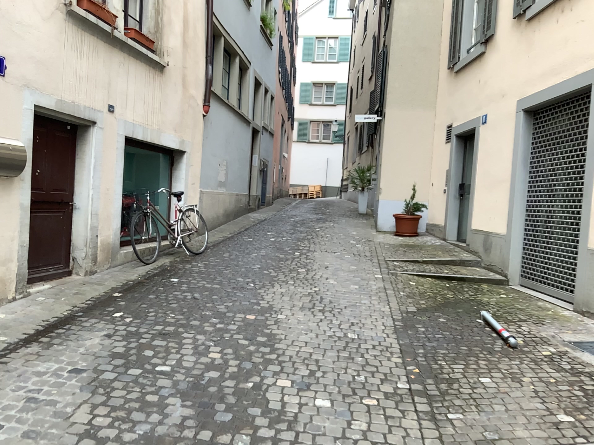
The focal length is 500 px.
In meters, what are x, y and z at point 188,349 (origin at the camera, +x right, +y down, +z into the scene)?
(-0.77, 0.94, 3.67)

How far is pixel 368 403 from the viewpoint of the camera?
10.0 feet

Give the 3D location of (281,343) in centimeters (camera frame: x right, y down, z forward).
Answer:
(-9, 96, 395)

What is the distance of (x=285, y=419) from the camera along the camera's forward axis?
2799 mm

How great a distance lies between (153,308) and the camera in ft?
15.0

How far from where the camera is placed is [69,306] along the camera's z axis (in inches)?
177

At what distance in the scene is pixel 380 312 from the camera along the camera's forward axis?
4.88 meters

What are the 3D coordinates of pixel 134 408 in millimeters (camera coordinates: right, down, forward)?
(-890, 1046, 2805)

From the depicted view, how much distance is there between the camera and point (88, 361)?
3346 mm

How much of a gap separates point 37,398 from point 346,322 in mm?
2596

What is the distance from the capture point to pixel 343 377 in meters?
3.39

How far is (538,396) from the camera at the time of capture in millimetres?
3152

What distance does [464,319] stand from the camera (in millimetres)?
4750

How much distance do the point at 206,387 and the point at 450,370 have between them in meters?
1.72
